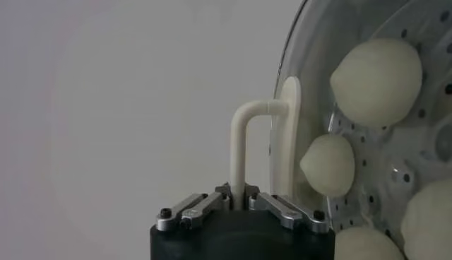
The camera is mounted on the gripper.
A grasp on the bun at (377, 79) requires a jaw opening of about 63 millimetres.
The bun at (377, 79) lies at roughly 173 millimetres from the camera.
